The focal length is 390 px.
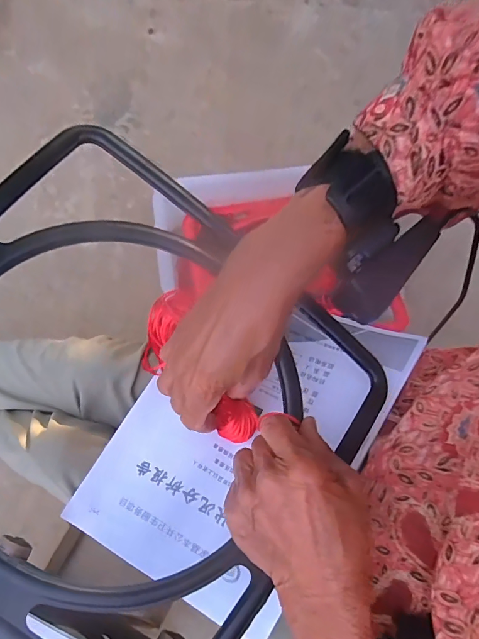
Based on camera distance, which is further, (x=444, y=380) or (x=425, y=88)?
(x=444, y=380)

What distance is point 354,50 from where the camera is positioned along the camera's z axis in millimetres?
1202

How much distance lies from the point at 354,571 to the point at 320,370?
0.651ft

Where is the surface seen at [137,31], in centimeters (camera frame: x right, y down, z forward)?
(-27.1, -62.2, 115.1)

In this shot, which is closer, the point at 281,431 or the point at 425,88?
the point at 281,431

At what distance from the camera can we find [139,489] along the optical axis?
0.319 meters

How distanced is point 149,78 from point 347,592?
3.704ft

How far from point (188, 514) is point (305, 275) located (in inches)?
8.56

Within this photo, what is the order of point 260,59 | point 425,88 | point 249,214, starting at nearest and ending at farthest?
point 425,88 < point 249,214 < point 260,59

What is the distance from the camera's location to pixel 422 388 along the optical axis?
36.2 cm

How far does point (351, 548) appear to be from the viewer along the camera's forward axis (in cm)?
21.3

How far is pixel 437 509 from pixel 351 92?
106.6 cm

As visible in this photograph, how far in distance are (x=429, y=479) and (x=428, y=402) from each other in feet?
0.184

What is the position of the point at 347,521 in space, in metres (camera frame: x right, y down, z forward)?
(0.064, 0.126, 0.217)

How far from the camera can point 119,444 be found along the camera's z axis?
1.144 feet

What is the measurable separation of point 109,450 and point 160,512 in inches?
3.30

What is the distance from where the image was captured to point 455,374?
0.980ft

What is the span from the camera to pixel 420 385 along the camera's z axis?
364mm

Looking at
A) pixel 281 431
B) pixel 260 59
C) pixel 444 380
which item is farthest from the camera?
pixel 260 59

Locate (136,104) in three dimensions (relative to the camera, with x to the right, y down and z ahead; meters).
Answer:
(-0.252, -0.428, 1.032)

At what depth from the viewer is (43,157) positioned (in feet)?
1.041

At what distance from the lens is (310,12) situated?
48.93 inches

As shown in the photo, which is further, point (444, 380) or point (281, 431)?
point (444, 380)
